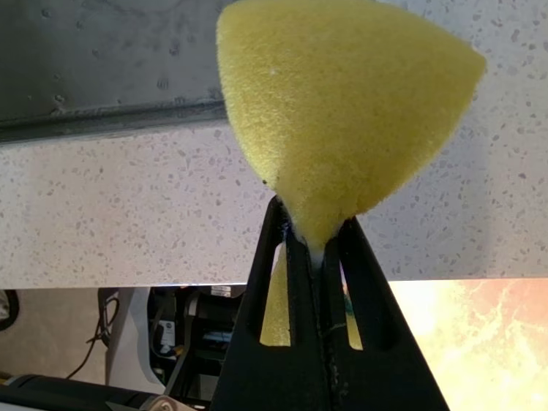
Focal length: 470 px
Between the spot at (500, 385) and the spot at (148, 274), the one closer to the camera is the spot at (148, 274).
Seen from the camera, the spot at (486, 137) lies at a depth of 0.265 m.
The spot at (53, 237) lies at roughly 0.330 m from the camera.
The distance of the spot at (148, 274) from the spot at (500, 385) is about 1.197 m.
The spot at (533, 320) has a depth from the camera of 1.185 m.
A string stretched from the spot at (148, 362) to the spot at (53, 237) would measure 0.885 m.
